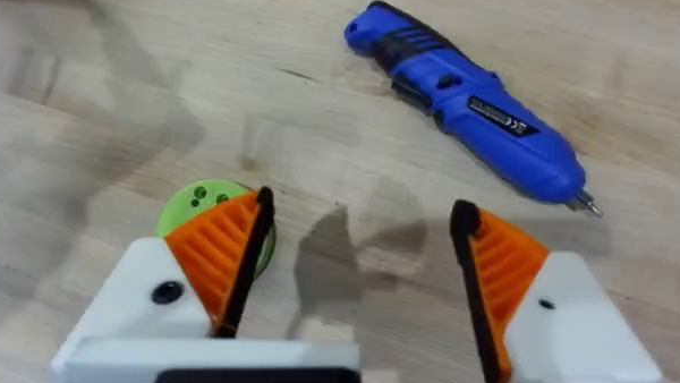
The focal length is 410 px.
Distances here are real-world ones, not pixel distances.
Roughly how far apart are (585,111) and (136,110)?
36.5 centimetres

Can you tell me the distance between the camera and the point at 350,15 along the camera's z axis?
0.34 m

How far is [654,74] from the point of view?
30.6cm

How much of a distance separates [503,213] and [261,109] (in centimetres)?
21.0

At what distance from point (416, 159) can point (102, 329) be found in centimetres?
24.1

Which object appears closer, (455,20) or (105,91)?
(455,20)

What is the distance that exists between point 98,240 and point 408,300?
25.8cm

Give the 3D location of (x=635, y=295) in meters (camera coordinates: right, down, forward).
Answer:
(0.210, 0.074, 0.289)

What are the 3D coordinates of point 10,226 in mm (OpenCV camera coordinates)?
(-280, 29, 362)

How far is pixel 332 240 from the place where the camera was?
0.32m

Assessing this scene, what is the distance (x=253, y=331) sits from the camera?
32.3cm

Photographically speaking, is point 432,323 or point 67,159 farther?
point 67,159

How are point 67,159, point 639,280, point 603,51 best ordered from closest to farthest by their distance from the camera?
point 639,280
point 603,51
point 67,159

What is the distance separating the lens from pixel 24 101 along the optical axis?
0.38 m

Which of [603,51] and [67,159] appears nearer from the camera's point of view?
[603,51]

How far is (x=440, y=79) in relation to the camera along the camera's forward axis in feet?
0.94

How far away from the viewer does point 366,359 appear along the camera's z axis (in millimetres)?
309

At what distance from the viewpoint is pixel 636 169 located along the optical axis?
29.9 cm

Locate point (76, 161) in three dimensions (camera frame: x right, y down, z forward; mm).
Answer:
(-225, -26, 361)

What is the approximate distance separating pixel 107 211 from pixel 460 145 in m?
0.29

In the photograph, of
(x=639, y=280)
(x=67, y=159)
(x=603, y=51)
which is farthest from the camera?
(x=67, y=159)

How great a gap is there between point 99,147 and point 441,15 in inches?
12.16

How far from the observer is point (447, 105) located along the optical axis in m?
0.29
